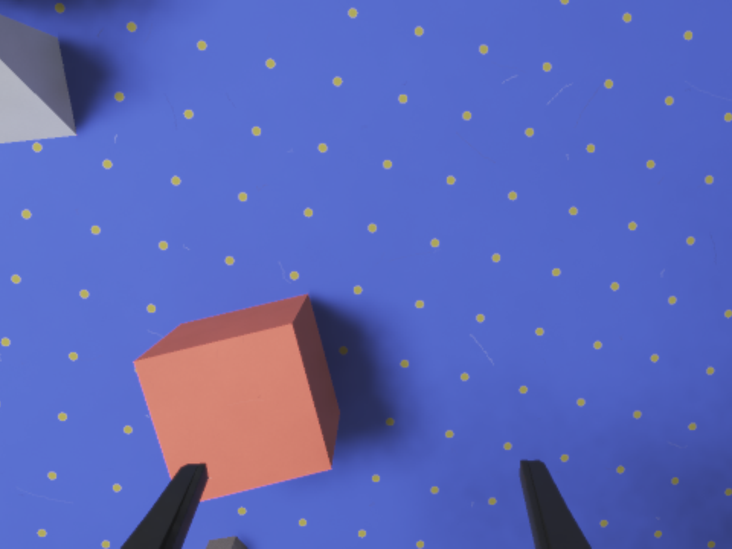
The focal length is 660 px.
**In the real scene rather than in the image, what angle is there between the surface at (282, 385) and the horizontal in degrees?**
0°.

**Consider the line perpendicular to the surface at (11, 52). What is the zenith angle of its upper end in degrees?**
90°.

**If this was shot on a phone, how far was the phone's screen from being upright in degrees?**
81°.

